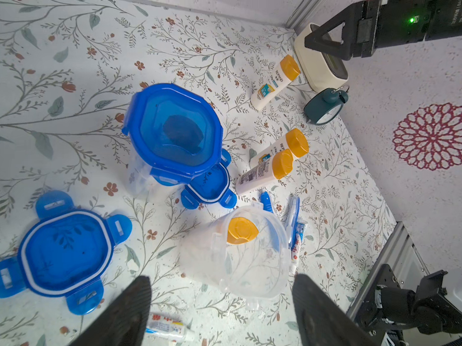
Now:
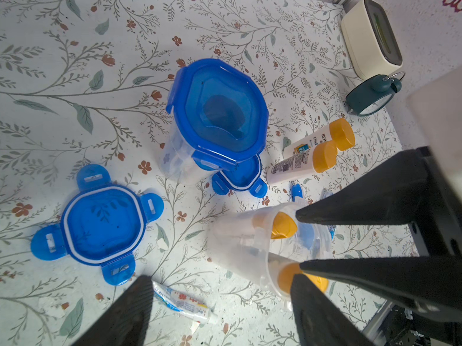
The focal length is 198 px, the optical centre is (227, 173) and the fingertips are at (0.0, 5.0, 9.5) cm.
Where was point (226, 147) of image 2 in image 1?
[182, 163]
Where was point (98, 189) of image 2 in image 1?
[60, 216]
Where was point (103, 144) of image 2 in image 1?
[64, 170]
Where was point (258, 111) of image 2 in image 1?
[213, 128]
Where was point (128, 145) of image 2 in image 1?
[92, 168]
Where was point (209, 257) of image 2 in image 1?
[183, 273]
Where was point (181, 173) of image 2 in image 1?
[148, 192]
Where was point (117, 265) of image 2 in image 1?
[83, 293]
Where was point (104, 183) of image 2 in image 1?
[67, 208]
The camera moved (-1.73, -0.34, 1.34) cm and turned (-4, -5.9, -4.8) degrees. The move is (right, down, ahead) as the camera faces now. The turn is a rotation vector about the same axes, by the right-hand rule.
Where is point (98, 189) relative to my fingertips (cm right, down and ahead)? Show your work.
Match in image 1: (60, 216)
Lens distortion: small
Without the rotation = (60, 216) rotated by (4, 5.9, 4.8) degrees = (91, 187)
Shift in x = 91 - 98 = -7 px, too small to triangulate
Depth ~ 22.9 cm
Right of the camera ~ -14.9 cm
Down from the camera ~ 1.7 cm
From the fingertips = (right, down, depth) - fingertips = (-14.9, 1.7, 22.9) - (0.0, 5.0, 9.5) = (-14.9, -3.3, 13.4) cm
Between the fingers? no
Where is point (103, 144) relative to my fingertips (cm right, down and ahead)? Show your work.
Match in image 1: (64, 170)
Lens distortion: small
Without the rotation = (64, 170) rotated by (4, 5.9, 4.8) degrees = (96, 145)
Shift in x = 96 - 103 = -7 px, too small to triangulate
Depth ~ 24.6 cm
Right of the camera ~ -15.4 cm
Down from the camera ~ -3.3 cm
From the fingertips = (right, down, depth) - fingertips = (-15.4, -3.3, 24.6) - (0.0, 5.0, 9.5) = (-15.4, -8.3, 15.1) cm
Between the fingers? no
